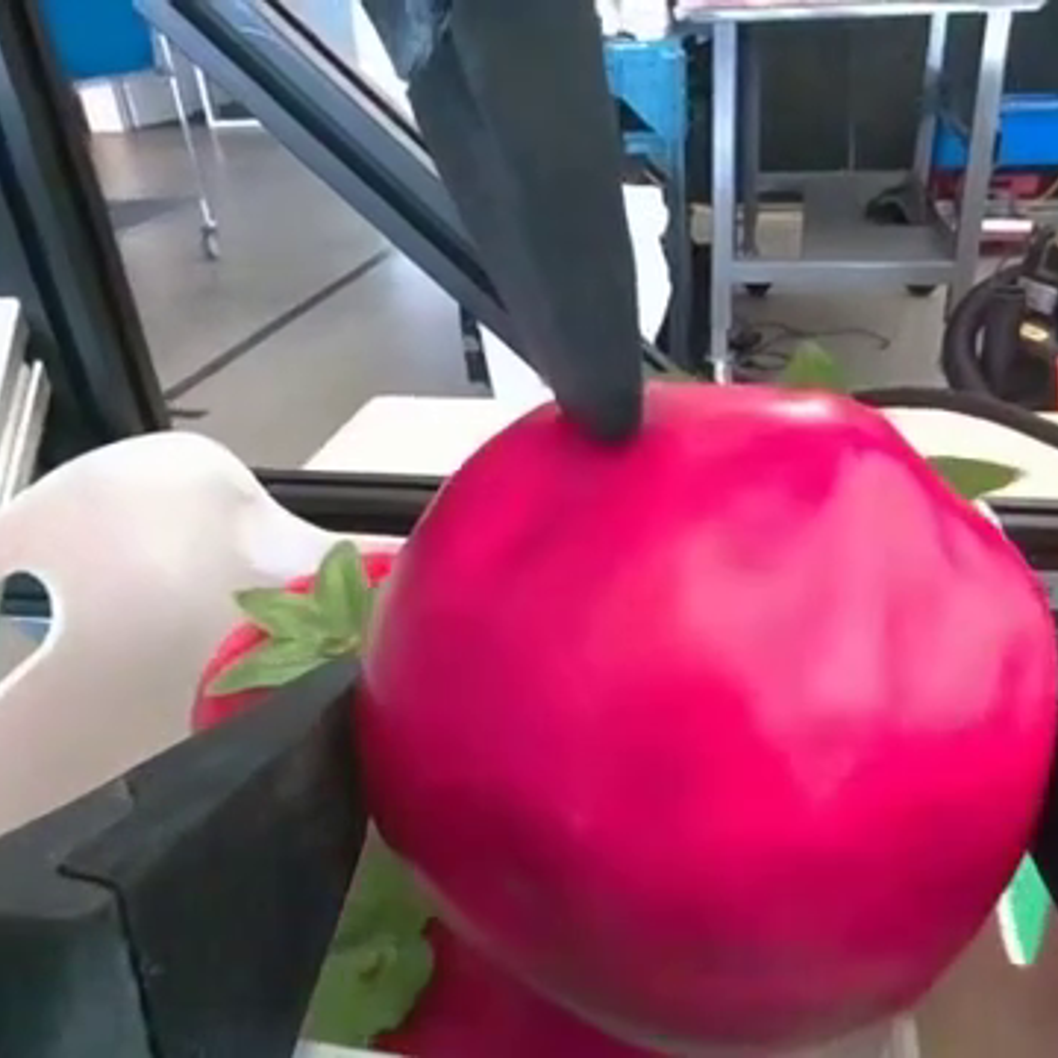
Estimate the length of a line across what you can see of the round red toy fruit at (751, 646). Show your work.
Physical size ≈ 6.1 cm
Edge pixels: (529, 980), (896, 430)
Size in pixels = √((896 - 529)² + (980 - 430)²) = 661 px
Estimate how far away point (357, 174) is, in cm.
22.6
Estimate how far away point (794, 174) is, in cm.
310.5
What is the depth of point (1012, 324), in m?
1.67
